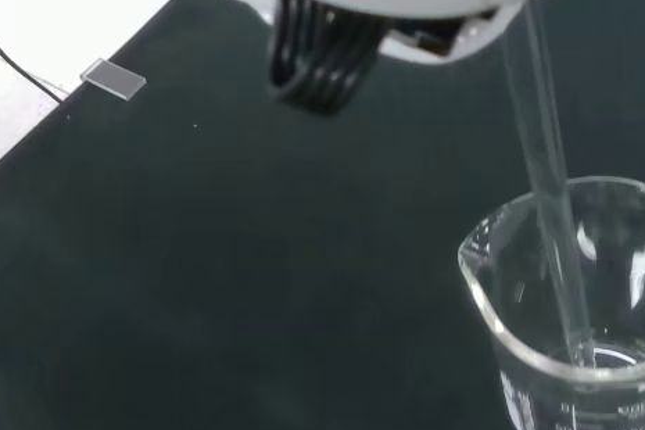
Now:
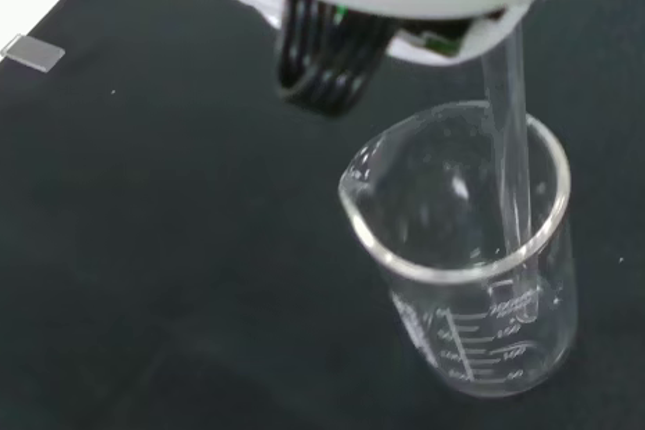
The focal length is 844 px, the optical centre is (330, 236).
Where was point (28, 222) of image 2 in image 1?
[100, 256]
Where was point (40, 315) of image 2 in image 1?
[108, 356]
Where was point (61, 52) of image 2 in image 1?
[143, 80]
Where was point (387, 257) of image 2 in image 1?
[515, 345]
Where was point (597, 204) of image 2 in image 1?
out of view
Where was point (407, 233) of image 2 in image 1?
[519, 311]
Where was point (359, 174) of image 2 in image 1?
[479, 246]
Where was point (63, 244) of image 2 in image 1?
[135, 282]
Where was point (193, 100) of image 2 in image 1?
[276, 142]
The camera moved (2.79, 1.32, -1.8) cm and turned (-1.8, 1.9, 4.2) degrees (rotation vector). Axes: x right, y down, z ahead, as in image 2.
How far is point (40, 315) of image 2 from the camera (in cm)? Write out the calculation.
Match in image 1: (108, 356)
Lens distortion: small
Corrected for the turn = (108, 356) rotated by (1.8, -1.9, -4.2) degrees = (87, 347)
Shift in x = 87 - 40 = 47 px
Pixels from centre = 87 - 330 = -243 px
Depth = (focal length * move right - pixels from centre * move ahead) / shift = (844 * 2.79 - (-243) * (-1.8)) / 47 = (2354.76 - 437.4) / 47 = 1917.36 / 47 = 40.8 cm
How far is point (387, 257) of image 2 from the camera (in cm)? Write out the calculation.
Match in image 1: (515, 345)
Lens distortion: small
Corrected for the turn = (515, 345) rotated by (1.8, -1.9, -4.2) degrees = (492, 305)
Shift in x = 492 - 387 = 105 px
Pixels from centre = 492 - 330 = 162 px
Depth = (focal length * move right - pixels from centre * move ahead) / shift = (844 * 2.79 - 162 * (-1.8)) / 105 = (2354.76 - (-291.6)) / 105 = 2646.36 / 105 = 25.2 cm
